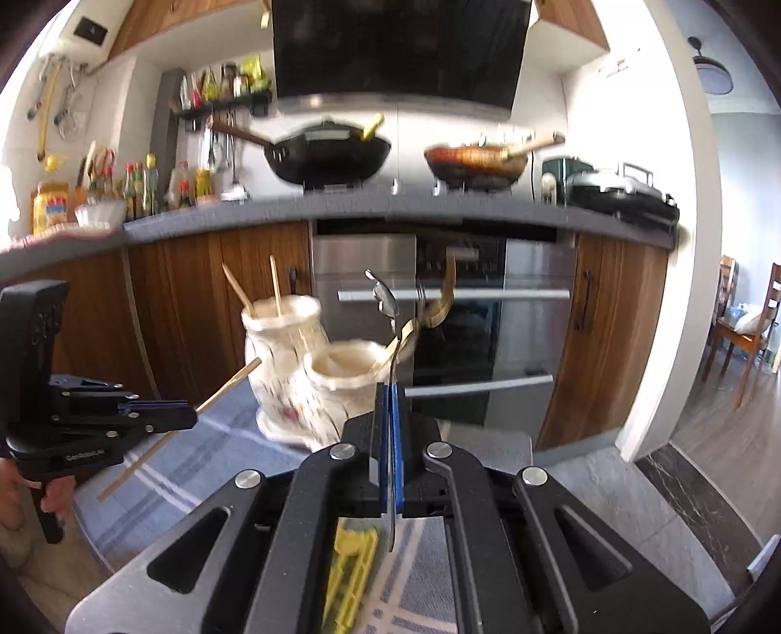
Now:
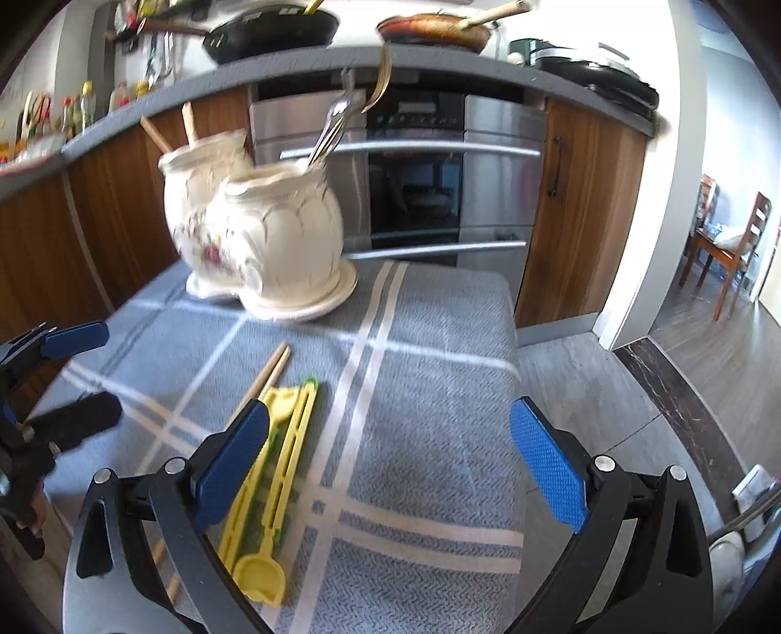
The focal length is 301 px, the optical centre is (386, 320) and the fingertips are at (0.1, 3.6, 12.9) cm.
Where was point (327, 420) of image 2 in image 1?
[385, 556]
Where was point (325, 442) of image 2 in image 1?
[384, 571]
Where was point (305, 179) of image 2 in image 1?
[380, 381]
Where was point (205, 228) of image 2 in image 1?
[288, 394]
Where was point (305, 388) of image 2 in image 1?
[369, 533]
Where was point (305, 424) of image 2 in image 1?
[370, 560]
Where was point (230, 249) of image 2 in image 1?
[312, 422]
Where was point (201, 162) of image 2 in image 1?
[285, 336]
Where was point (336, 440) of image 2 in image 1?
[391, 571]
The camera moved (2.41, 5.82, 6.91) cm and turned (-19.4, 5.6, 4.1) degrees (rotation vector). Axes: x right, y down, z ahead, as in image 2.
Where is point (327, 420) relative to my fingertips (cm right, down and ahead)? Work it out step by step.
Same point in image 1: (385, 556)
Lens distortion: too large to triangulate
Depth by eye ~ 16.7 cm
Right of the camera ~ -3.5 cm
Down from the camera ~ 5.9 cm
Offset = (right, down, depth) - fingertips = (-3.5, 5.9, 16.7) - (0.1, 3.6, 12.9) = (-3.6, 2.3, 3.8) cm
If I closed now, would that point be between the fingertips? no
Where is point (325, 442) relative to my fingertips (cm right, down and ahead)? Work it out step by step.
Same point in image 1: (384, 571)
Lens distortion: too large to triangulate
Depth by eye ~ 15.6 cm
Right of the camera ~ -3.4 cm
Down from the camera ~ 6.8 cm
Offset = (right, down, depth) - fingertips = (-3.4, 6.8, 15.6) - (0.1, 3.6, 12.9) = (-3.5, 3.2, 2.7) cm
If I closed now, would that point be between the fingertips? no
